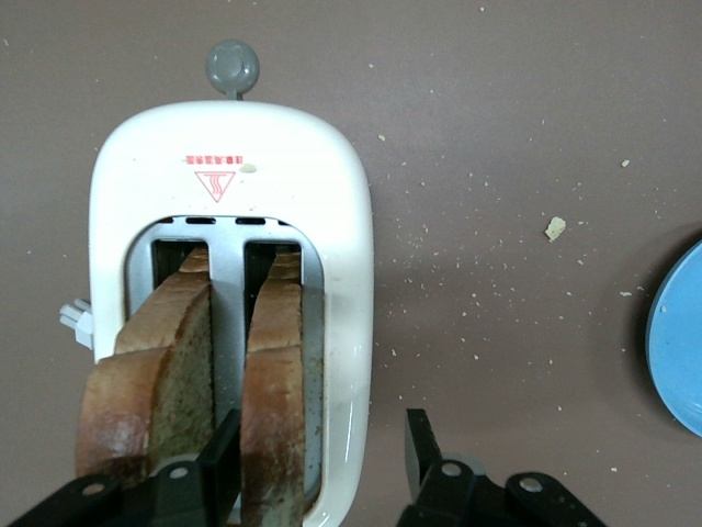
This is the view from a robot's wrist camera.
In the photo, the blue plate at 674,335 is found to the right of the gripper.
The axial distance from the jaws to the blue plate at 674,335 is 18.9 cm.
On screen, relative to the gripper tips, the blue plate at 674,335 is higher.
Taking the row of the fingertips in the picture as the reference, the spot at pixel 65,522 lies below it.
